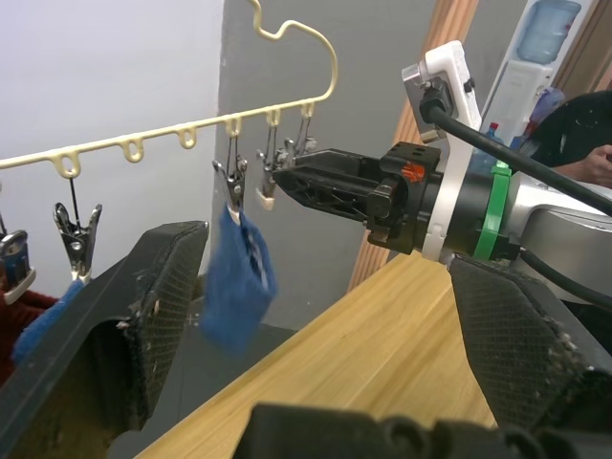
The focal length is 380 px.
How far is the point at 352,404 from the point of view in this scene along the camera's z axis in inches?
14.56

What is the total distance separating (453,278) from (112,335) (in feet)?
0.29

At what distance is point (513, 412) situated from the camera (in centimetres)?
7.6

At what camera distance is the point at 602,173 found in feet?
2.74

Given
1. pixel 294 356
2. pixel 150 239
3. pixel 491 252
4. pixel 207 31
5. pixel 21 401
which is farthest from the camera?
pixel 207 31

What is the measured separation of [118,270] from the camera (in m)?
0.07

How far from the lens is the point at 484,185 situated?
0.20 meters

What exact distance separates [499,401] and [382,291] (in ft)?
1.44

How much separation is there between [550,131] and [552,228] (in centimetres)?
91.6

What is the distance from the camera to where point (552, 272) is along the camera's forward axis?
184mm

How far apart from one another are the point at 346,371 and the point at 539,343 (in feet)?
1.17

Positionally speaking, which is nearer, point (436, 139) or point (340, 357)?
point (436, 139)

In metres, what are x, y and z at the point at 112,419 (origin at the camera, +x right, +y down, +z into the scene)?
(-0.035, 0.035, 0.068)

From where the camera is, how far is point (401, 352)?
0.43 m

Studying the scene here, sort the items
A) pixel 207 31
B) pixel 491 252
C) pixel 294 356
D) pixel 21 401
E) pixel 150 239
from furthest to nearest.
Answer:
1. pixel 207 31
2. pixel 294 356
3. pixel 491 252
4. pixel 150 239
5. pixel 21 401

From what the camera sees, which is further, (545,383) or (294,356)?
(294,356)

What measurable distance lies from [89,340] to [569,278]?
0.21 m

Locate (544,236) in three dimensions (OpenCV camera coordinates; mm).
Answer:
(122, 4, 187)

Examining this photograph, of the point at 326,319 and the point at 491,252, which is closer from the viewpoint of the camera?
the point at 491,252

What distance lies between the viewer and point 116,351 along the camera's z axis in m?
0.06

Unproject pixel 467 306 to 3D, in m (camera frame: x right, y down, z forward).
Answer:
(0.043, 0.020, 0.098)

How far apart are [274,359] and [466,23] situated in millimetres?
420

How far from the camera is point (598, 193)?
170 millimetres
